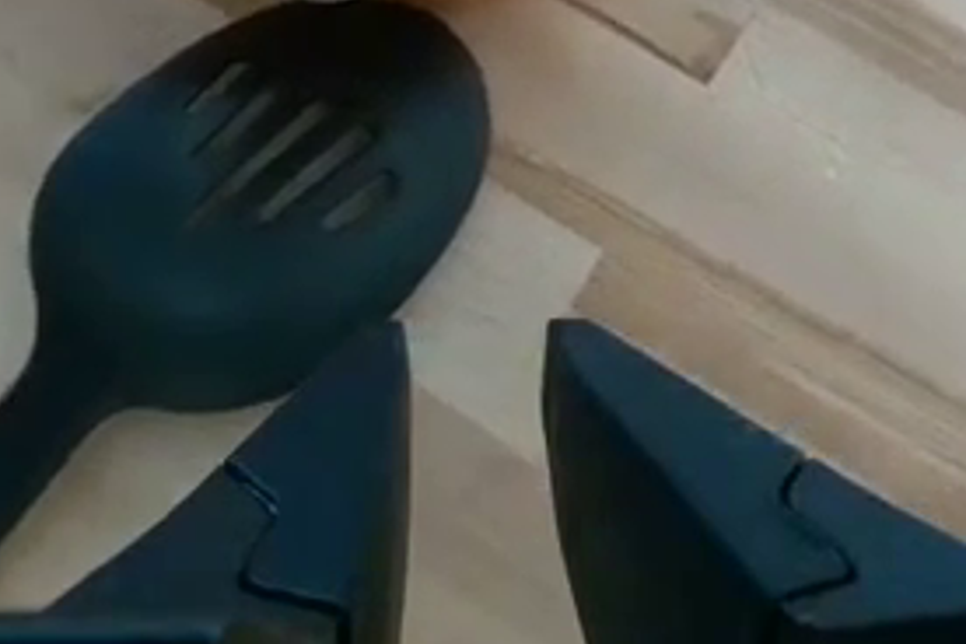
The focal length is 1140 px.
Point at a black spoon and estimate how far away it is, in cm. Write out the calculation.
Pixel: (257, 197)
Edge pixels: (42, 185), (205, 409)
Span in pixels = sqrt((205 - 42)^2 + (409 - 185)^2) = 277 px
Actual span: about 5.2 cm
Depth = focal length * actual span / span in pixels = 1140 * 5.2 / 277 = 21.4 cm
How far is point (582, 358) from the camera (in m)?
0.10
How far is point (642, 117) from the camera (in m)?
0.24
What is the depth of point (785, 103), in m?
0.24
